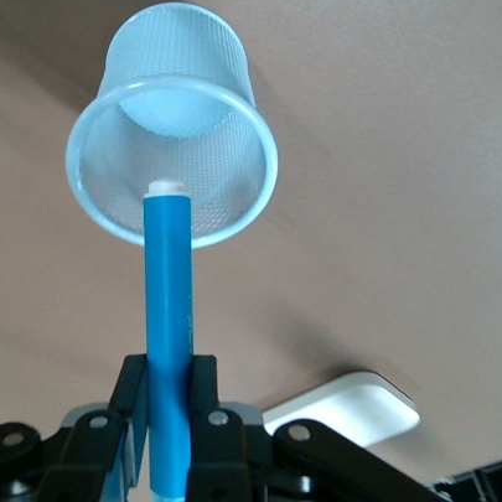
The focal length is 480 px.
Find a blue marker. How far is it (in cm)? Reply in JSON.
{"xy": [167, 279], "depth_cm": 14.6}
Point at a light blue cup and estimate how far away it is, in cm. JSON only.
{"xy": [172, 143], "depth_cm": 28.6}
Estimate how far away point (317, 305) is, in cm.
40.3
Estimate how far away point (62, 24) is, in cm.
25.3
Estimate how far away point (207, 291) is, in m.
0.391
